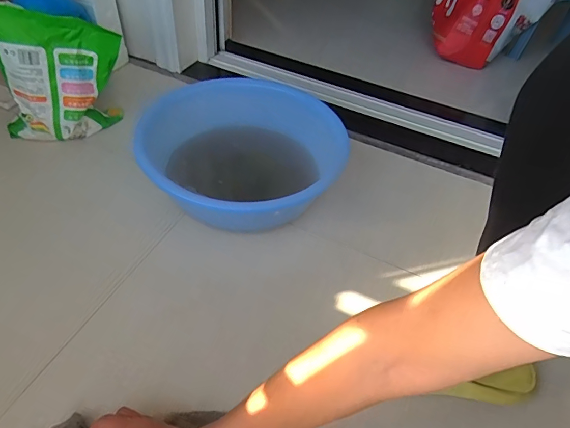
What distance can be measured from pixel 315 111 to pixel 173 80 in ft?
1.62

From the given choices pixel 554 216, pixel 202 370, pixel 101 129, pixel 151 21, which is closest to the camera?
pixel 554 216

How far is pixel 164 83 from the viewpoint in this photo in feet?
3.57

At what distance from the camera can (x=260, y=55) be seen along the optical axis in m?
1.17

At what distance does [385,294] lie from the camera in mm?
660

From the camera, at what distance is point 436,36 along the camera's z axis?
4.062ft

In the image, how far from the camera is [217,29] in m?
1.13

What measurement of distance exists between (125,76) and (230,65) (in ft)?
0.97

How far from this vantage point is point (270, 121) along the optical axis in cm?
81.2

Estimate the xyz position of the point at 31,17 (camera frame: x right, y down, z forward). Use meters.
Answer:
(-0.455, -0.354, 0.713)

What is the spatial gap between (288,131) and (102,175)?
39.0 cm

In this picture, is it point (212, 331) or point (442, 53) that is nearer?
point (212, 331)

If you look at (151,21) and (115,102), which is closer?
(151,21)

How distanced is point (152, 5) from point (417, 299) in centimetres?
99.7

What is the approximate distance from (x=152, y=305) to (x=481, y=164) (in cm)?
74.8

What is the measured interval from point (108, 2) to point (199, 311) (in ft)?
2.63

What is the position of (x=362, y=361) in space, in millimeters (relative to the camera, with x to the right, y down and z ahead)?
(60, 115, 309)

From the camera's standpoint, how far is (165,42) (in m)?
1.03

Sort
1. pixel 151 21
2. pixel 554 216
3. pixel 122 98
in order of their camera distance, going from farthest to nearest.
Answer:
1. pixel 122 98
2. pixel 151 21
3. pixel 554 216

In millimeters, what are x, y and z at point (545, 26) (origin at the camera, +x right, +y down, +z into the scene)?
(807, -580, 1227)

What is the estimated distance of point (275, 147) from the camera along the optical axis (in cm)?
80.6

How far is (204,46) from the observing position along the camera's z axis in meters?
1.10
